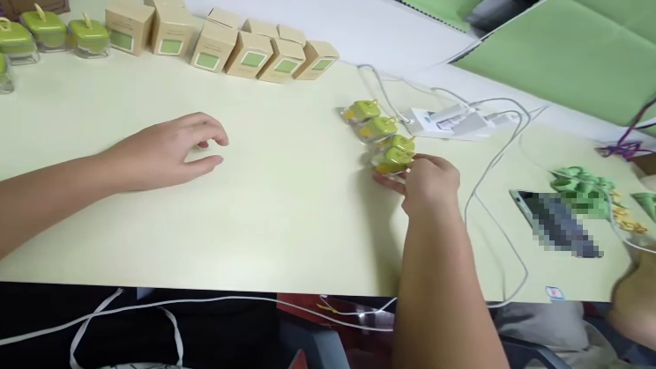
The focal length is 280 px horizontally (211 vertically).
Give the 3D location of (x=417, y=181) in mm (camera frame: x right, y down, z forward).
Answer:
(103, -7, 430)

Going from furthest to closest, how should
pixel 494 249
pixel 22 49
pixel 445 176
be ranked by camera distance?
pixel 494 249 → pixel 445 176 → pixel 22 49

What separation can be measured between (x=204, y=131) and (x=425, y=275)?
32.2cm

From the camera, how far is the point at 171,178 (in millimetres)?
239

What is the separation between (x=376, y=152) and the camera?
1.726ft

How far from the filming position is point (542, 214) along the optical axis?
760 millimetres

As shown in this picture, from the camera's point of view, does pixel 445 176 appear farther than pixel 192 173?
Yes

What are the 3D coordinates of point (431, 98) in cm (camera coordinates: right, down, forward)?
(22.3, -26.9, 79.1)

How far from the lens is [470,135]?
0.711 m

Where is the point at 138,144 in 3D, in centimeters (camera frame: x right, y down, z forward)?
(-16.3, -4.7, 20.9)

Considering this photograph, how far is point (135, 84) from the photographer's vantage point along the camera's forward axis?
320 mm

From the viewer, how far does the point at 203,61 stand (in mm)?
377

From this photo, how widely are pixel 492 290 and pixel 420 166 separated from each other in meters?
0.289

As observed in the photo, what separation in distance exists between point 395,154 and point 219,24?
1.201 ft

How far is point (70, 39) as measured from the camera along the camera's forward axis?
251mm

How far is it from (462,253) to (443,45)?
0.547m

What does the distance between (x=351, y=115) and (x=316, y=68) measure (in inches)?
4.84

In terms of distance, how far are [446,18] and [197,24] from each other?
0.527 m

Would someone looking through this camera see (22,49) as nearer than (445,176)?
Yes

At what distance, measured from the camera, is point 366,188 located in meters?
0.493

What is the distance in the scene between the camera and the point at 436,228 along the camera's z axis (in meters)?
0.398

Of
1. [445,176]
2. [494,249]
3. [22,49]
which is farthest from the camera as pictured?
[494,249]
